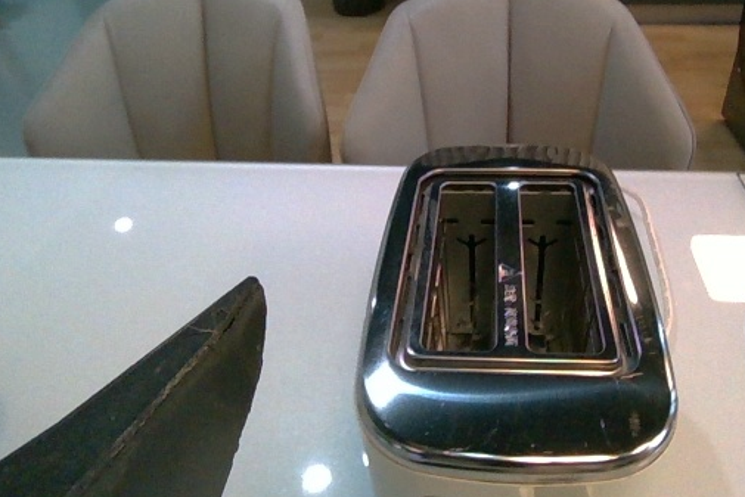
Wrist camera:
Taken left-right from the claw, the silver two-slot toaster at (515, 326) is located 2.0 centimeters right.
Measured along the approach axis, the fingertips are short of the silver two-slot toaster at (515, 326) by 13.4 centimeters.
In the gripper frame, the vertical correction needed to align with the silver two-slot toaster at (515, 326) is 14.0 centimeters down.
